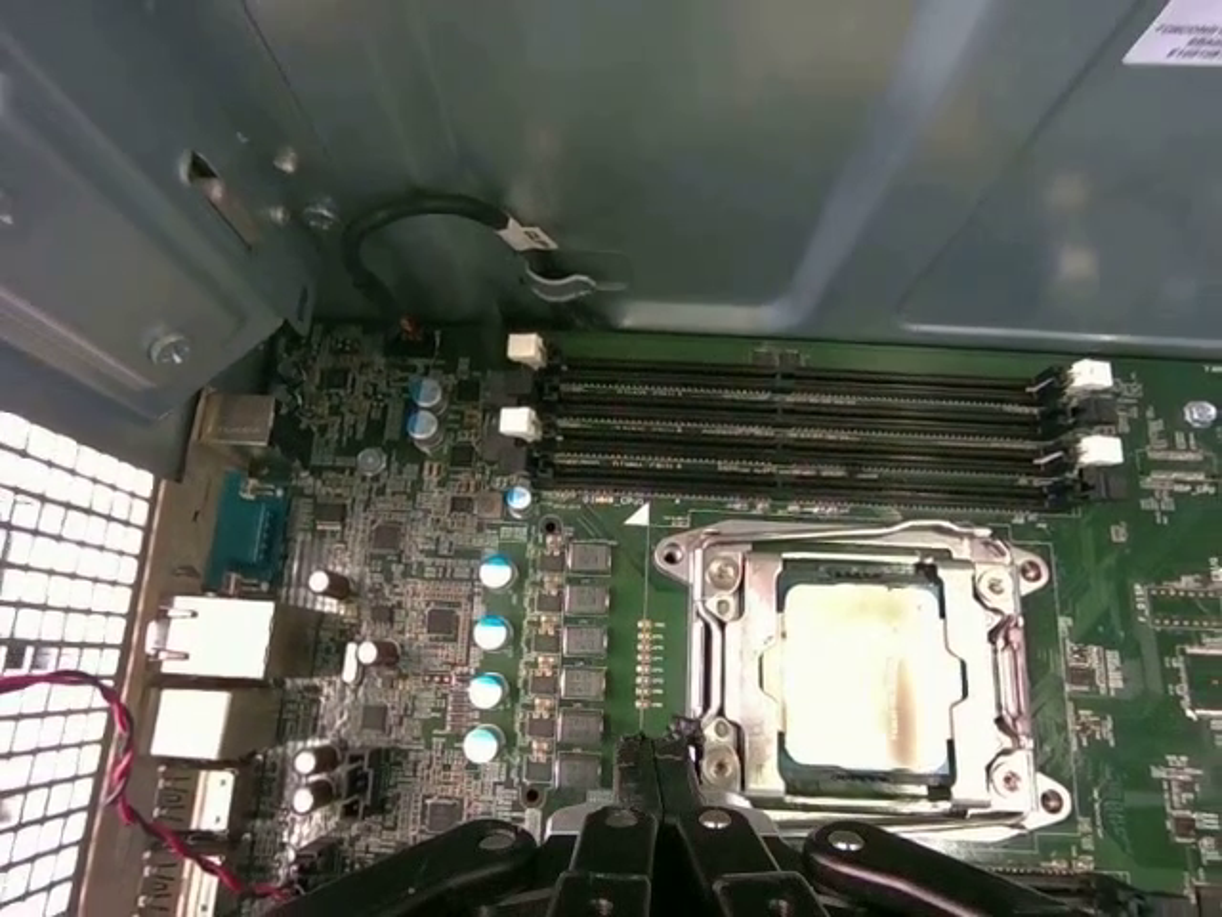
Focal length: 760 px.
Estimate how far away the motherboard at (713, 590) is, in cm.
20.0
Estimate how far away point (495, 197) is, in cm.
16.4
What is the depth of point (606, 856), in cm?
9.3
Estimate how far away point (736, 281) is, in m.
0.197
